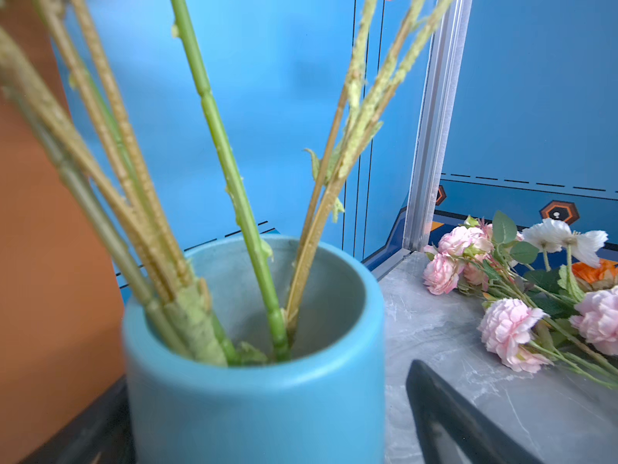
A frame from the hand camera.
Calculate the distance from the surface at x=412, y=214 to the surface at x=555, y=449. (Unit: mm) approx. 431 mm
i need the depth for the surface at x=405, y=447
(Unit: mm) approx. 245 mm
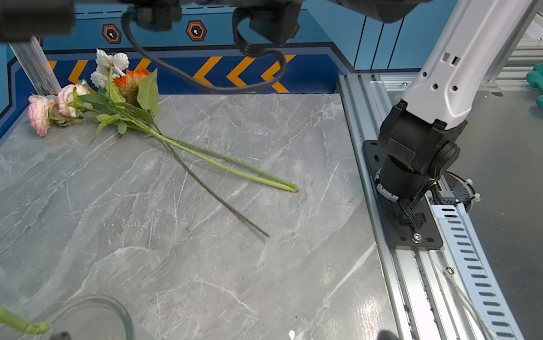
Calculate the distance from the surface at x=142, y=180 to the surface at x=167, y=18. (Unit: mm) approx. 453 mm
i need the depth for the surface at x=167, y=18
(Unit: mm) approx. 108 mm
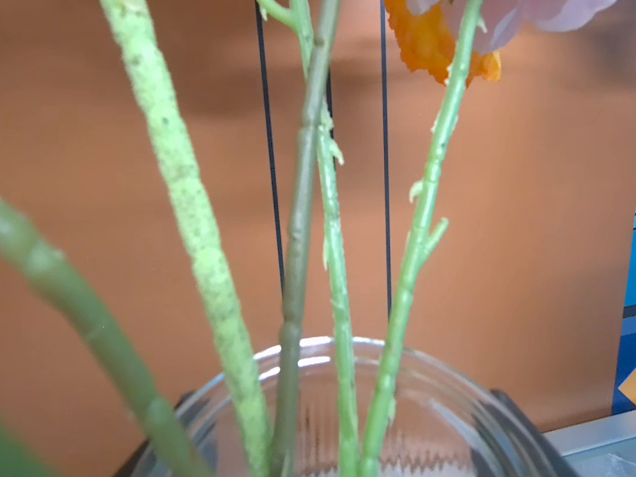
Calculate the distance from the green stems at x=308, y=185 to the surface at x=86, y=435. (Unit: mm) approx. 282 mm
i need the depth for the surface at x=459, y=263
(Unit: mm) approx. 283 mm
